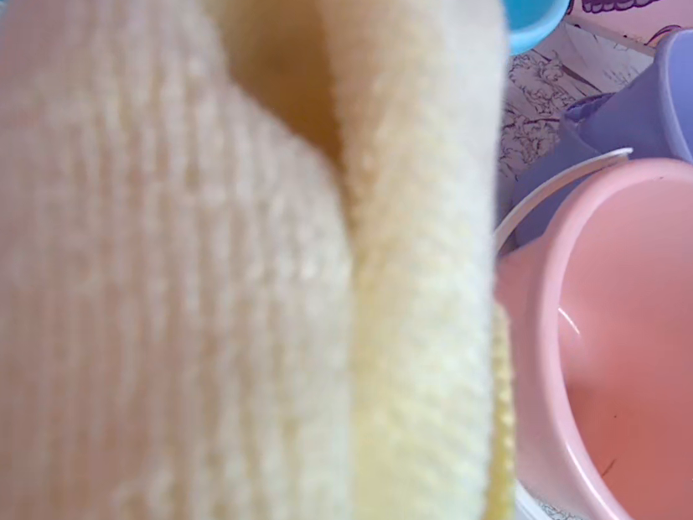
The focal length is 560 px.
> In three-dimensional space, how far apart are point (x=586, y=18) and point (x=566, y=27)?
1) 2.7 inches
2) 1.3 inches
1
> In three-dimensional space, how far apart are point (x=652, y=131) and point (x=669, y=368)?
1) 10.8 inches
2) 2.1 inches
3) 6.2 inches
4) 3.6 inches
3
> In three-dimensional space, how far apart are point (x=1, y=34) and point (x=655, y=398)?
1) 11.0 inches
2) 17.5 inches
2
